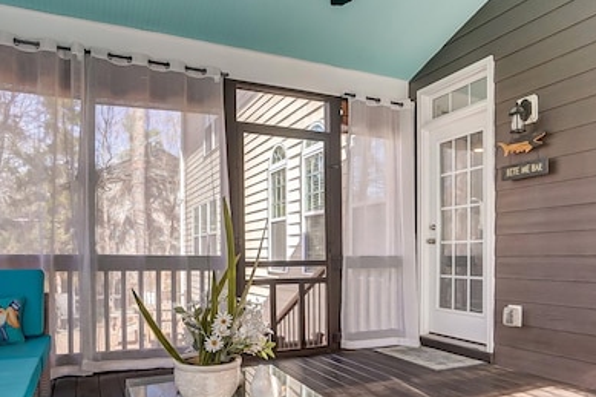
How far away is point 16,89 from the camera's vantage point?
3120 mm

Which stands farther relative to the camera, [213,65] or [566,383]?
[213,65]

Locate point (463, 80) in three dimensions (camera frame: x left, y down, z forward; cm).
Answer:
(-146, -103, 419)

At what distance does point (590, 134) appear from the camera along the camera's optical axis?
3100 millimetres

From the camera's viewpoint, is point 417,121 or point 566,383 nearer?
point 566,383

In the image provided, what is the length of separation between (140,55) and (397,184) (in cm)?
252

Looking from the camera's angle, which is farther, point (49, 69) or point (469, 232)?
point (469, 232)

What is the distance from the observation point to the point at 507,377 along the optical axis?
3192 millimetres

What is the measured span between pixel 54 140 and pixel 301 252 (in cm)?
233

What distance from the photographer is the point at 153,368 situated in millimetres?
3342

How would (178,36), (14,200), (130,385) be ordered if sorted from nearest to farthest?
(130,385)
(14,200)
(178,36)

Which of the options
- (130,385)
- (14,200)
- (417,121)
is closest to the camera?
(130,385)

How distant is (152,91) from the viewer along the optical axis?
11.6 ft

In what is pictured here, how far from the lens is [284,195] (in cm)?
478

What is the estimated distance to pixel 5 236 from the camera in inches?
117

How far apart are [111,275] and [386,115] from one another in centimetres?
286

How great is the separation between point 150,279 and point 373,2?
9.07ft

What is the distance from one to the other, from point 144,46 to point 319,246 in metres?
2.26

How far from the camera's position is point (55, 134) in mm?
3181

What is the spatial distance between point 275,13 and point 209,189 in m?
1.46

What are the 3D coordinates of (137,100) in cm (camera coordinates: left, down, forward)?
(122, -73, 348)

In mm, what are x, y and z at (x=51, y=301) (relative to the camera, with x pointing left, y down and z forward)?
(1670, 698, 2969)

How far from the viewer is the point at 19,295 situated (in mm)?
2521
